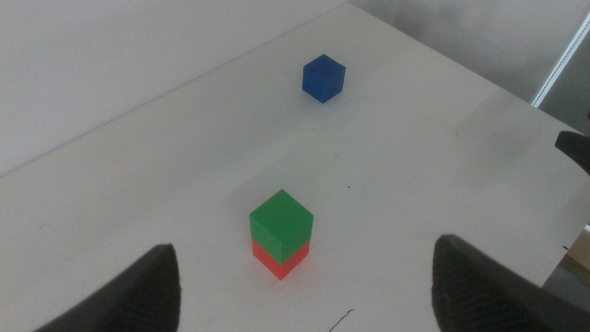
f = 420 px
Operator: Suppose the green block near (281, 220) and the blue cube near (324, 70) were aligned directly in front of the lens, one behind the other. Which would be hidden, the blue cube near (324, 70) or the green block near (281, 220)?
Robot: the blue cube
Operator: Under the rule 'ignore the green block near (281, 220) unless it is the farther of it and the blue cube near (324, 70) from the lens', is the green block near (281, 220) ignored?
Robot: yes
